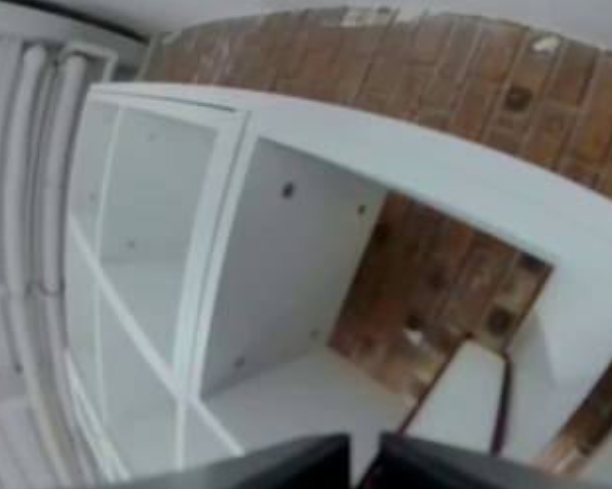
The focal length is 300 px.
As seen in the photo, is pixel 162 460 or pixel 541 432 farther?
pixel 162 460

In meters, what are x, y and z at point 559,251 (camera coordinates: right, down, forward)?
(0.101, -0.001, 0.094)

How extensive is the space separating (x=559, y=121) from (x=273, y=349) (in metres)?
0.49

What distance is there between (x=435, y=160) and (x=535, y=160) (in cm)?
33.4

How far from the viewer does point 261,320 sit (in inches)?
11.86

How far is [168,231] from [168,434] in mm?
479

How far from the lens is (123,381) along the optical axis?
1.888 feet

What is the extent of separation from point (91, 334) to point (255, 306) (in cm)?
80.0

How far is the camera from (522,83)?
346 millimetres

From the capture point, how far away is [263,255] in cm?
26.8

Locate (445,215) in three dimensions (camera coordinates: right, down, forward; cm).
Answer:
(20.7, -4.8, 41.8)

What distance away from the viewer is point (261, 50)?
0.70m

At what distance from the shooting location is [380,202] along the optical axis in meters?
0.38

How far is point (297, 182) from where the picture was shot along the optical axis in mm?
257

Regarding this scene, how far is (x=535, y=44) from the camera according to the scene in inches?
12.99

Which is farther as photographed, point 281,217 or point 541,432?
point 281,217

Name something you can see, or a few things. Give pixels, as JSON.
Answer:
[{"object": "book", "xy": [472, 397]}]

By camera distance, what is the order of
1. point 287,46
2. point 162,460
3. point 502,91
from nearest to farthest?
point 502,91
point 162,460
point 287,46
